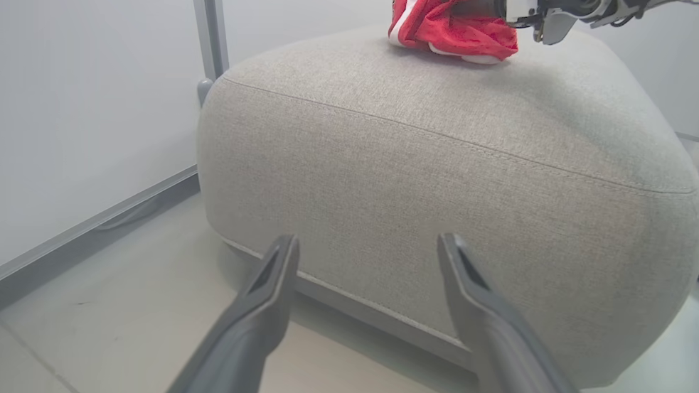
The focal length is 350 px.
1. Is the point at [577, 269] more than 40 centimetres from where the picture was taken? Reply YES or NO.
NO.
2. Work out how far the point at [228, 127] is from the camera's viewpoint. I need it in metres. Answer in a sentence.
The point at [228, 127] lies at roughly 0.404 metres from the camera.
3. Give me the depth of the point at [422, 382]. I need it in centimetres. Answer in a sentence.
In camera coordinates, the point at [422, 382] has a depth of 44.5 centimetres.
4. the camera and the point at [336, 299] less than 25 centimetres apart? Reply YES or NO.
NO.
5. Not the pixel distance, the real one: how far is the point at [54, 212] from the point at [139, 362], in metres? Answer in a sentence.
The real-world distance between the point at [54, 212] and the point at [139, 362] is approximately 0.273 metres.
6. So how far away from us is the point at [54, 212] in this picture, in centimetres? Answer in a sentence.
The depth of the point at [54, 212] is 54.2 centimetres.
